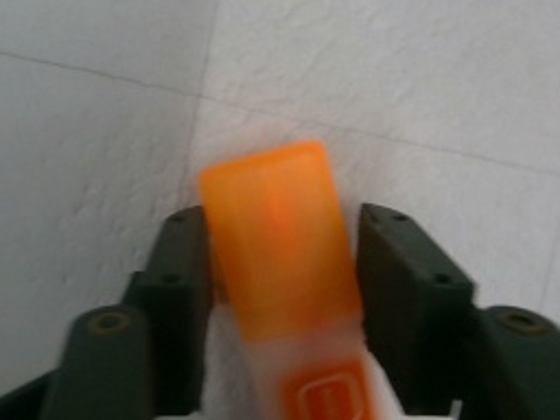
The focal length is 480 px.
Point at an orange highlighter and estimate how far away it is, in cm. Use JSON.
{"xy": [278, 239], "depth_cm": 8.7}
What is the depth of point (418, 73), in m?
0.110
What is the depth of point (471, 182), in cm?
11.4
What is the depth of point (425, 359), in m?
0.072
